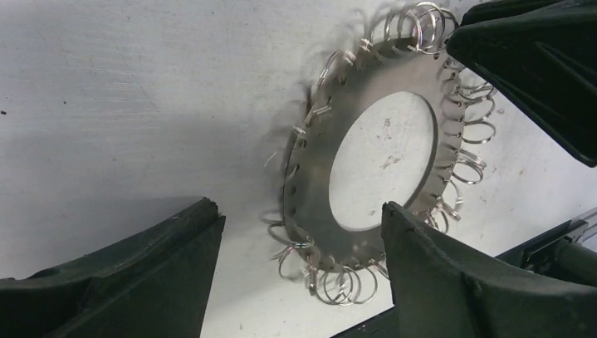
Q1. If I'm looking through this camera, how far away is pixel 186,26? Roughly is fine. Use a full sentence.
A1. The camera sees pixel 186,26 at a depth of 12 cm.

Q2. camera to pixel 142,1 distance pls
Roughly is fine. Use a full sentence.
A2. Looking through the camera, pixel 142,1 is about 11 cm away.

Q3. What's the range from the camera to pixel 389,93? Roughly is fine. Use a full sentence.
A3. Pixel 389,93 lies at roughly 19 cm from the camera.

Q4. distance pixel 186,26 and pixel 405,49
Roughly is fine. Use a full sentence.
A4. The real-world distance between pixel 186,26 and pixel 405,49 is approximately 11 cm.

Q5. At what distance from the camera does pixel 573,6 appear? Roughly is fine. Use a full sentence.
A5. Pixel 573,6 lies at roughly 13 cm from the camera.

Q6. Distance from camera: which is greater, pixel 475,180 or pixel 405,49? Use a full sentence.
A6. Of pixel 475,180 and pixel 405,49, the one with the larger depth is pixel 475,180.

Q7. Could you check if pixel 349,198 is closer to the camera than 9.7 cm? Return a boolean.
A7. false

